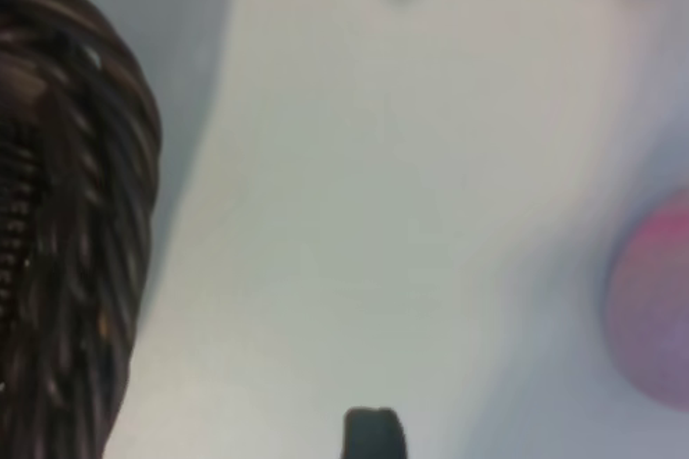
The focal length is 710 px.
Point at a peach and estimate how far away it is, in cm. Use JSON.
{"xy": [671, 313], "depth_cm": 28.1}
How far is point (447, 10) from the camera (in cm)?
26.8
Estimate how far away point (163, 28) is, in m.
0.27
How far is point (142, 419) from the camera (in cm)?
28.8
